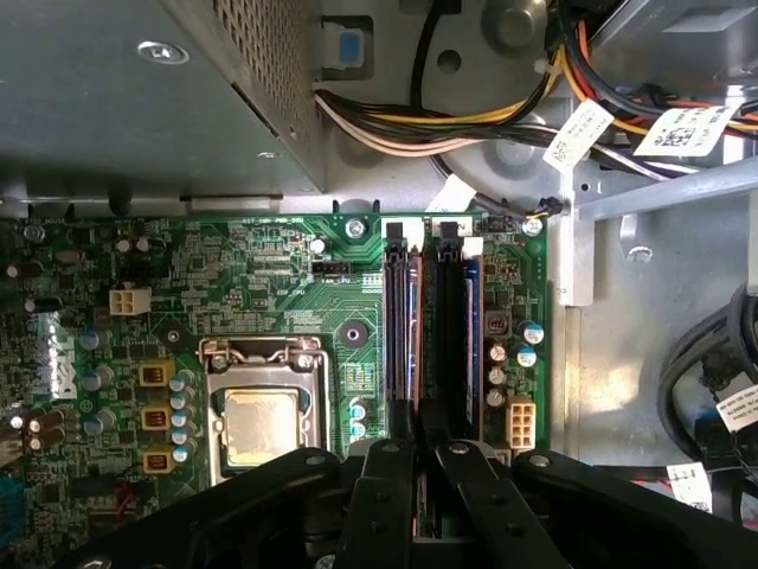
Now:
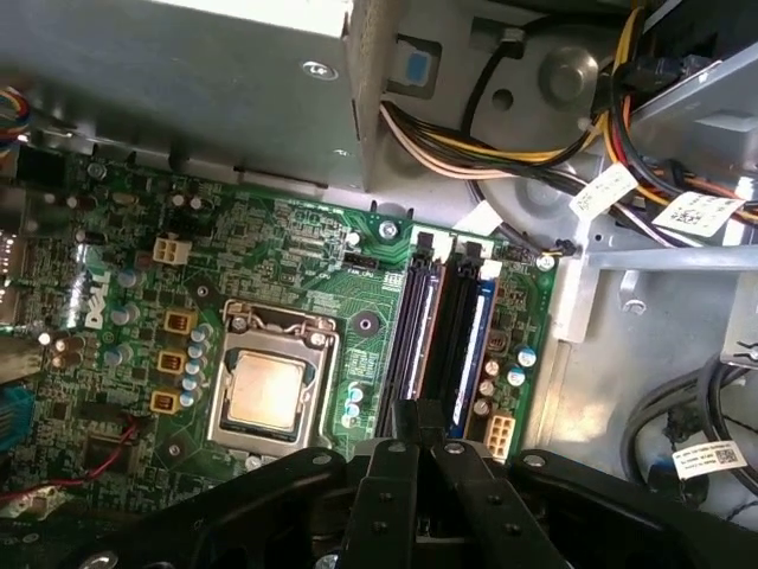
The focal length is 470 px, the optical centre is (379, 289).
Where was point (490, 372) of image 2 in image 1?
[497, 358]
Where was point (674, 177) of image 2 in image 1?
[654, 101]
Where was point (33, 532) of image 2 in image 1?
out of view
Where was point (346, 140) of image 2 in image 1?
[263, 139]
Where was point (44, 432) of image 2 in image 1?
[41, 518]
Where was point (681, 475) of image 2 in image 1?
[730, 428]
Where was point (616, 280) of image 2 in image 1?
[614, 229]
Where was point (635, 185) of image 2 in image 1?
[611, 120]
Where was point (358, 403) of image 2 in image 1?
[362, 421]
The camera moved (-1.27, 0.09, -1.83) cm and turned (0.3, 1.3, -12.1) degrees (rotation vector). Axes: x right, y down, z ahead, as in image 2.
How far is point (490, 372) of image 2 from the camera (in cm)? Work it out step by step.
In image 1: (497, 358)
Lens distortion: small
With the camera's turn undone = (497, 358) rotated by (-0.3, -1.3, 12.1) degrees = (469, 382)
Disparity in x = 469 - 490 = -21 px
Pixels from centre = 469 - 379 = 90 px
Depth = (focal length × move right - pixels from centre × move ahead) / disparity = (470 × (-1.27) - 90 × (-1.83)) / (-21) = (-596.9 - (-164.7)) / (-21) = -432.2 / (-21) = 20.6 cm
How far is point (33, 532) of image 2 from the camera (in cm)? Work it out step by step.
In image 1: out of view, so can't triangulate
Depth by eye ≈ 19.1 cm
